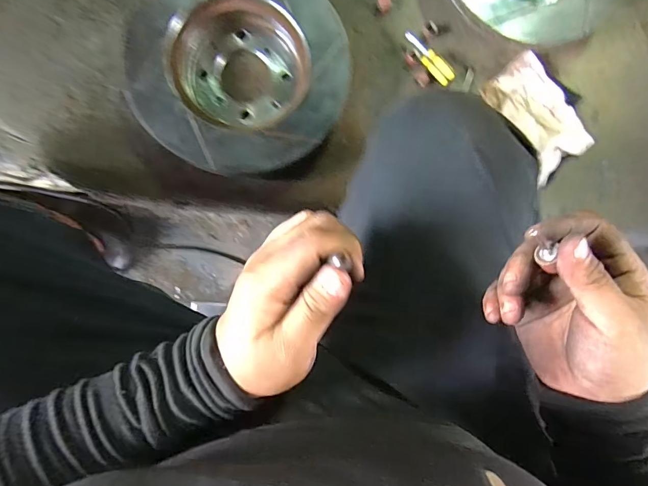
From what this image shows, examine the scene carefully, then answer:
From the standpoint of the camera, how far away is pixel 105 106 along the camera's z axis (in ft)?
1.67

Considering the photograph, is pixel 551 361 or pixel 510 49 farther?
pixel 510 49

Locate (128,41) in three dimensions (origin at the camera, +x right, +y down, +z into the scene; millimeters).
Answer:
(-215, -225, 469)

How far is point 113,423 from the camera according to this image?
228 millimetres

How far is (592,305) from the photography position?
0.20 m

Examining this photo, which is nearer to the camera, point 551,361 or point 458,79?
point 551,361

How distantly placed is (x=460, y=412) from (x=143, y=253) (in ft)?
2.09

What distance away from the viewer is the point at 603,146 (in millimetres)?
530

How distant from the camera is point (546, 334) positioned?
242 mm

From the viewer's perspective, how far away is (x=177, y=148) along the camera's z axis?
0.48m

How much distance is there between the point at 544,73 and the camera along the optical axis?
51.2 centimetres

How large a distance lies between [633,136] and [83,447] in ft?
2.32

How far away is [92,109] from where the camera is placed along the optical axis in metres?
0.51

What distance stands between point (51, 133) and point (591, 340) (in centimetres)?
58.4

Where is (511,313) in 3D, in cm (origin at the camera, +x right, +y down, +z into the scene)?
(10.8, 4.0, 21.9)

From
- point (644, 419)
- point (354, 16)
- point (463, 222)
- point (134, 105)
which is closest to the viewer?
point (644, 419)

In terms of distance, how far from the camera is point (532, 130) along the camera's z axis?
497 millimetres

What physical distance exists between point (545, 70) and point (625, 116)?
15.0 centimetres

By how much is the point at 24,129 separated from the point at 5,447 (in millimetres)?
424

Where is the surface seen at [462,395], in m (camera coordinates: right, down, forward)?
(0.099, 0.109, 0.274)

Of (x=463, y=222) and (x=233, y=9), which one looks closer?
(x=463, y=222)

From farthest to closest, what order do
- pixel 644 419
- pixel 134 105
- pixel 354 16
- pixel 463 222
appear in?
1. pixel 354 16
2. pixel 134 105
3. pixel 463 222
4. pixel 644 419
